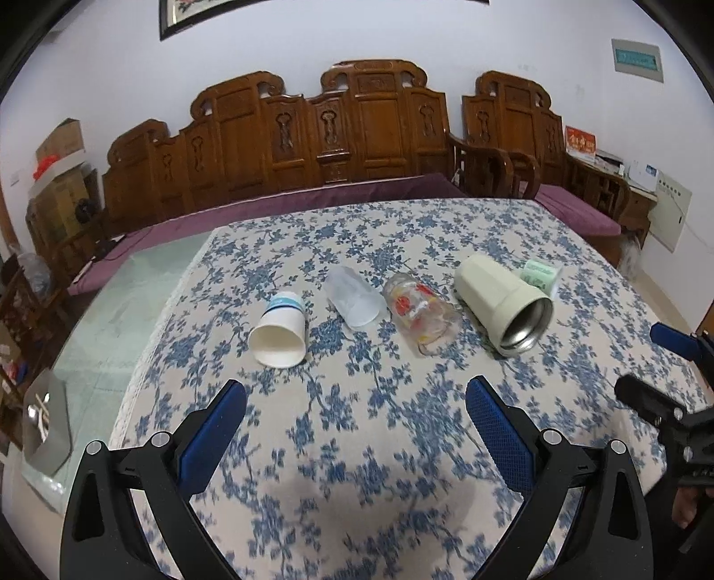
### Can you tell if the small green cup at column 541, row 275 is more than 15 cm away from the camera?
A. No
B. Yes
B

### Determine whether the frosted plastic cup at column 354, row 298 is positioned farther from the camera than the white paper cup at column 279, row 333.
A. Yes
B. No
A

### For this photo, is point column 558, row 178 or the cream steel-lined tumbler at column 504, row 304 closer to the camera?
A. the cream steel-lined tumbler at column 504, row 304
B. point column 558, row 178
A

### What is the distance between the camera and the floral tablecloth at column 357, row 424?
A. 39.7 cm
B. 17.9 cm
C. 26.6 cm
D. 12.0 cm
C

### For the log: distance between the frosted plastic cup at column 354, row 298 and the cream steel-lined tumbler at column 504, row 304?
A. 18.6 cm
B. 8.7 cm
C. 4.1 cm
A

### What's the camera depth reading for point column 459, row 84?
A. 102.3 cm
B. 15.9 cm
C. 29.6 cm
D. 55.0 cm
A

